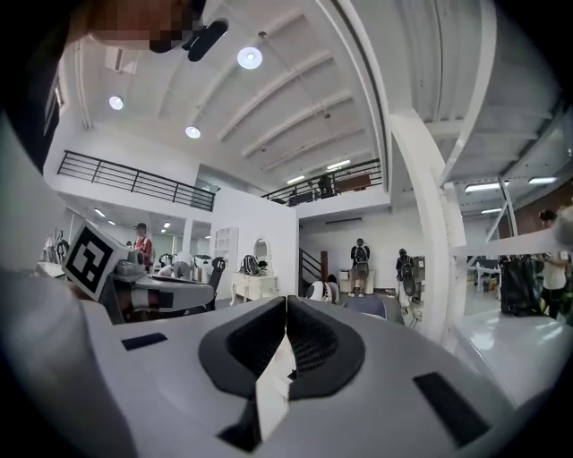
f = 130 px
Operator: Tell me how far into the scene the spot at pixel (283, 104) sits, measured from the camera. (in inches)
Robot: About 151.6 in.
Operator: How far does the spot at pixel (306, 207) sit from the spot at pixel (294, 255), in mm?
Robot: About 2095 mm, straight-line.
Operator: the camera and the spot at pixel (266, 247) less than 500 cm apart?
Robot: yes
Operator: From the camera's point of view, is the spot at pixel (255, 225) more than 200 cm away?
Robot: yes
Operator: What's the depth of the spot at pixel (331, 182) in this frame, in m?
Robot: About 3.990 m.
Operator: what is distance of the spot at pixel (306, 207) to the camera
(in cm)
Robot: Close to 410.9 cm.
